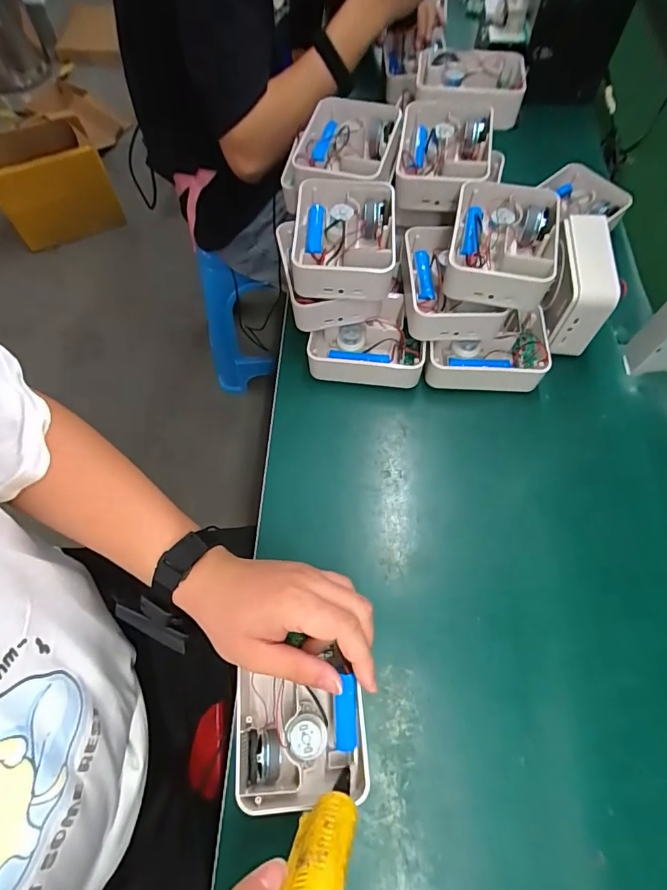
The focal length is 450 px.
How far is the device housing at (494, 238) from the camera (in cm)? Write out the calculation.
Endpoints: (500, 183), (500, 308)
Actual size ≈ 12.6 cm
Size in the image = 308 - 183 = 125 px
Distance = focal length × actual size / size in the image = 450 × 12.6 / 125 = 45.4 cm
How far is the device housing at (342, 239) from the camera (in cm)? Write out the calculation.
Endpoints: (342, 179), (343, 300)
Actual size ≈ 12.4 cm
Size in the image = √((343 - 342)² + (300 - 179)²) = 121 px
Distance = focal length × actual size / size in the image = 450 × 12.4 / 121 = 46.1 cm
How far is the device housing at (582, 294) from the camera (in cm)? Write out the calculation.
Endpoints: (601, 216), (568, 356)
Actual size ≈ 16.0 cm
Size in the image = √((601 - 568)² + (356 - 216)²) = 144 px
Distance = focal length × actual size / size in the image = 450 × 16.0 / 144 = 50.0 cm
